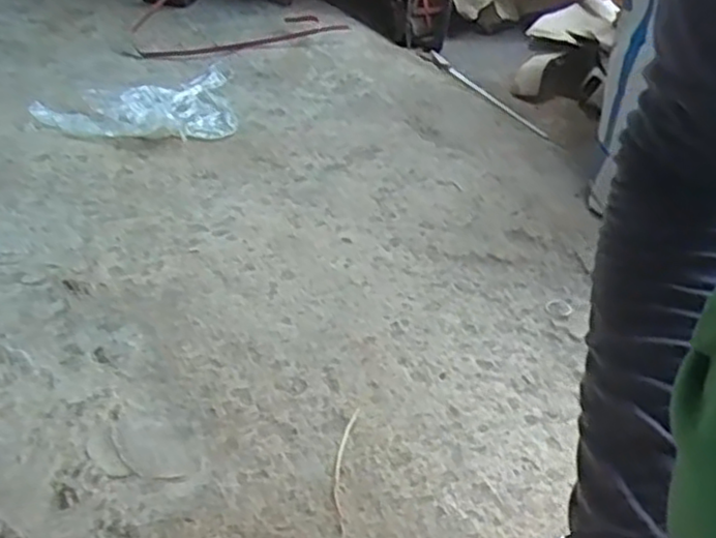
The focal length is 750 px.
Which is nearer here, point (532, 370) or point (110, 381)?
point (110, 381)

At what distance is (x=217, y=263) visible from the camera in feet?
2.189

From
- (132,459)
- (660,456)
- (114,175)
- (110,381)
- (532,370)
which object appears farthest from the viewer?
(114,175)

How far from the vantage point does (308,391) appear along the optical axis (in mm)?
553

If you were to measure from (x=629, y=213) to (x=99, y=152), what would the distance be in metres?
0.599

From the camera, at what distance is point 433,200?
778 millimetres

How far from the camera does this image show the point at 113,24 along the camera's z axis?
42.57 inches

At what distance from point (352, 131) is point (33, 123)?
351 millimetres

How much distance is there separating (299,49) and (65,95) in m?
0.329

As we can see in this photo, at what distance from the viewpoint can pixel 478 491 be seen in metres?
0.494

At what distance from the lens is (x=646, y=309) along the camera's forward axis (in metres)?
0.347

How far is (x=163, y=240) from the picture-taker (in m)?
0.681

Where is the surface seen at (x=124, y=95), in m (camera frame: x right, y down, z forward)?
(-0.272, -0.202, 0.879)

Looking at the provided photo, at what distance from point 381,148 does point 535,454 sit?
0.434m

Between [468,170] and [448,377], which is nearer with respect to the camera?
[448,377]

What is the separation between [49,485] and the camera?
46.7cm

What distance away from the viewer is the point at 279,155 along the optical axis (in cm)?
82.7

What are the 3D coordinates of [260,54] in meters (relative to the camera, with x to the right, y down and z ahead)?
(-0.132, -0.291, 1.019)

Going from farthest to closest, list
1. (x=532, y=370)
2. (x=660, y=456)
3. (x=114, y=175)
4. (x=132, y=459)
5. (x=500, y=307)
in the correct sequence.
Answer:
1. (x=114, y=175)
2. (x=500, y=307)
3. (x=532, y=370)
4. (x=132, y=459)
5. (x=660, y=456)

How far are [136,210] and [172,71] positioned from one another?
12.97 inches

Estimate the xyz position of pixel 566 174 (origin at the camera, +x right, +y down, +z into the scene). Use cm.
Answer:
(22.9, -10.4, 82.6)

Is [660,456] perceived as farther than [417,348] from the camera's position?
No

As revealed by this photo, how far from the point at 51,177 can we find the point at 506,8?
877mm
